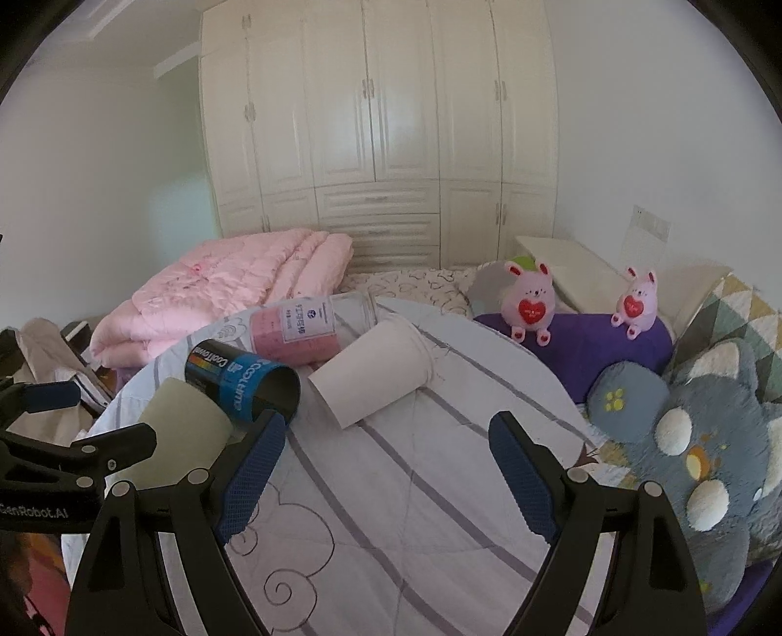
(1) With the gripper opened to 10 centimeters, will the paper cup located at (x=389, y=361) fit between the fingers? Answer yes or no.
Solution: yes
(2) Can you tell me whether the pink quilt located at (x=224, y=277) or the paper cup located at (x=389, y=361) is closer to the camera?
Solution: the paper cup
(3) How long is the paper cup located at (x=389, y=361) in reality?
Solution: around 9.3 centimeters
